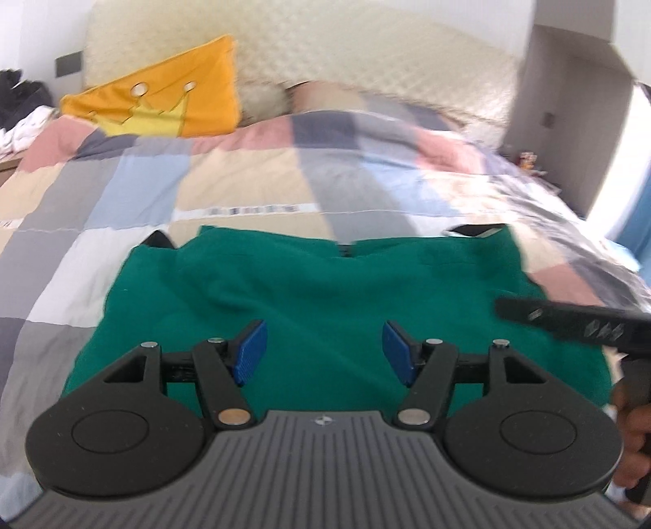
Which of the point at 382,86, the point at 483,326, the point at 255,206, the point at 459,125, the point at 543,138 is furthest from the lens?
the point at 543,138

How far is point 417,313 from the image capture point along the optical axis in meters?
0.28

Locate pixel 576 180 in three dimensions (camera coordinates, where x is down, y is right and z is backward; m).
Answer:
(-0.389, 1.311, -1.163)

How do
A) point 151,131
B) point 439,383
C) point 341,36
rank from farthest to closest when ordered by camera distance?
1. point 341,36
2. point 151,131
3. point 439,383

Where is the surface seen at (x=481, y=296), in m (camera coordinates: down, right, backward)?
(0.045, 0.173, -0.307)

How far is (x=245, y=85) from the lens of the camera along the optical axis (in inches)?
34.75

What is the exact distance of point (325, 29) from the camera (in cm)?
83.4

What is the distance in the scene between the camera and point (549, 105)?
1164mm

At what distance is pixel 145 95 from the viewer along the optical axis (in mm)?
699

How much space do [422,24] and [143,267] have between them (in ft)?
3.97

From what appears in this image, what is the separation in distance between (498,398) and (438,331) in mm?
214

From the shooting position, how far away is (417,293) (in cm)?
29.3

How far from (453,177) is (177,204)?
2.270 feet

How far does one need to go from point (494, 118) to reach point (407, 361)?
1.43 metres

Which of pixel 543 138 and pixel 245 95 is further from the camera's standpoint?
pixel 543 138

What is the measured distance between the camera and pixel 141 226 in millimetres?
399

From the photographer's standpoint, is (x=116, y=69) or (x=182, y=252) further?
(x=116, y=69)

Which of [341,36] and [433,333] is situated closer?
[433,333]

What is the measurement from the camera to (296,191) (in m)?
0.55

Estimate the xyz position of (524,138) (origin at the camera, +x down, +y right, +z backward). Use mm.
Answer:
(-609, 1039, -1271)

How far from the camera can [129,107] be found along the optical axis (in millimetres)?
681

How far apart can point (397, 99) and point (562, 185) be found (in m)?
1.06

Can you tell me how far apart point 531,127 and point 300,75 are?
1.22 m
